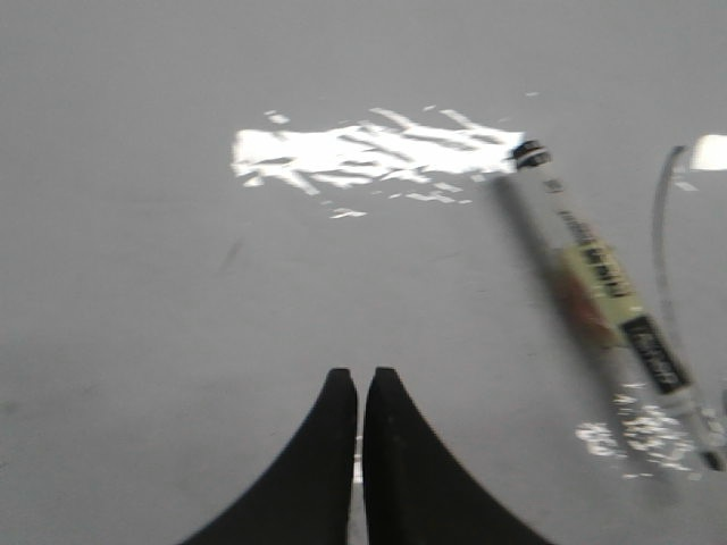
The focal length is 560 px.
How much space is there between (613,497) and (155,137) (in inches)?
8.92

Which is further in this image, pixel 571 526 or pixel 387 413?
pixel 571 526

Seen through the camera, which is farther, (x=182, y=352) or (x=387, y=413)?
(x=182, y=352)

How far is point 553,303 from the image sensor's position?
0.23 metres

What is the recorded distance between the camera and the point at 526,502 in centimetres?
21.1

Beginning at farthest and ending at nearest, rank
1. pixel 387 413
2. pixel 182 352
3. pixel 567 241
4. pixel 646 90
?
pixel 646 90
pixel 567 241
pixel 182 352
pixel 387 413

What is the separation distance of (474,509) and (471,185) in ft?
0.61

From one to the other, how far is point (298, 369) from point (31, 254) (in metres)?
0.10

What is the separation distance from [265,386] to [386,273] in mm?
64

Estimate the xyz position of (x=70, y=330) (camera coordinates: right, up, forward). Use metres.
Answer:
(-0.103, -0.028, 0.198)

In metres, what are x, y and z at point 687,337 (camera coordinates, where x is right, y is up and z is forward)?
(0.139, -0.038, 0.243)

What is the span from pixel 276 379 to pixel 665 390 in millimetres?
143

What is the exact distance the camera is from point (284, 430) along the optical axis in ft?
0.66

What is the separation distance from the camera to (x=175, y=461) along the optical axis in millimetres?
194

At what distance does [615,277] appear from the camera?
8.54 inches

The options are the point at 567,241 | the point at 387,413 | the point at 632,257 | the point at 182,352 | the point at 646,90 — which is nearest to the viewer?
the point at 387,413

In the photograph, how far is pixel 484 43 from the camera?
26.7 cm

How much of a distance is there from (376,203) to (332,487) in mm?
168

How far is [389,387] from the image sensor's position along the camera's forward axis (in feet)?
0.33

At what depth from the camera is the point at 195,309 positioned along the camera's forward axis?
20.8cm

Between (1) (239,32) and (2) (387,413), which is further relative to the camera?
(1) (239,32)

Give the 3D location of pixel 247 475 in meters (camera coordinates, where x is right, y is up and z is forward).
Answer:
(-0.041, -0.079, 0.198)

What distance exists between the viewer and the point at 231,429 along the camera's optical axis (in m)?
0.20
